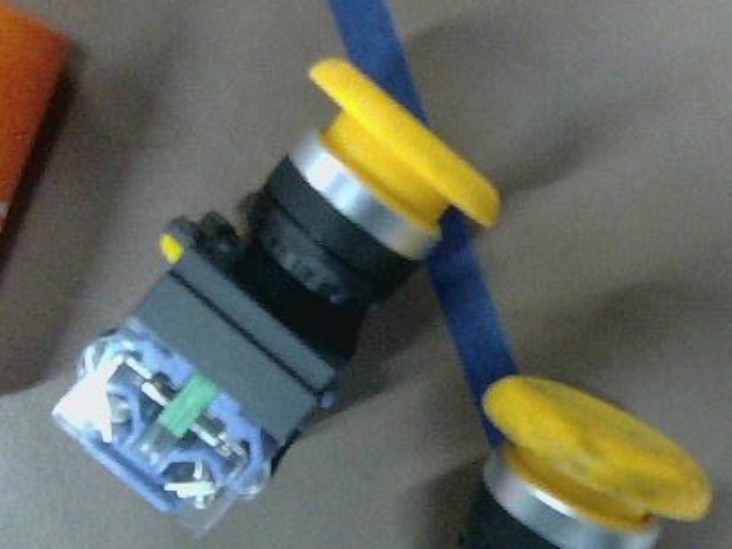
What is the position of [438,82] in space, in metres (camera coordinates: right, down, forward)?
(0.014, -0.036, 0.155)

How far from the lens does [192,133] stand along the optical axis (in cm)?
16.0

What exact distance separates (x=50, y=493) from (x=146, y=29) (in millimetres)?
94

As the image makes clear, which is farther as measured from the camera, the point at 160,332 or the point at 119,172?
the point at 119,172

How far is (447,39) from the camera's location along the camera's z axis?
15.4 cm

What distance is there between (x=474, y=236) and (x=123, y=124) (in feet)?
0.230

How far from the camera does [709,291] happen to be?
155 mm

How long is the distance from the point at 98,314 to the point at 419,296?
6.3 centimetres

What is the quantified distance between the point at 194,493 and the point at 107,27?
8.8 cm

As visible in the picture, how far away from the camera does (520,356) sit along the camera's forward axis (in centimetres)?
15.9

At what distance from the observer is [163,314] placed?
13.3 cm

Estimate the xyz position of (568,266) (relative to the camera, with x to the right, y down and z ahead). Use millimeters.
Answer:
(39, -2, 156)

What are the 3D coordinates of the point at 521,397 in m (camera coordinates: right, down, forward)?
(0.027, 0.021, 0.139)

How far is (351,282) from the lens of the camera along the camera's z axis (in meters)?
0.132

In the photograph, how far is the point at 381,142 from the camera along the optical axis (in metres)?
0.123

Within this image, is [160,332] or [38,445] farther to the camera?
[38,445]

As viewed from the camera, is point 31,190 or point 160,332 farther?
point 31,190

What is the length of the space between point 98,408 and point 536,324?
0.264 ft

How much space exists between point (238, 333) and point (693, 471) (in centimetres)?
8.0

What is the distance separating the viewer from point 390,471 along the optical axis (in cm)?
16.4

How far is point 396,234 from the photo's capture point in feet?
0.424
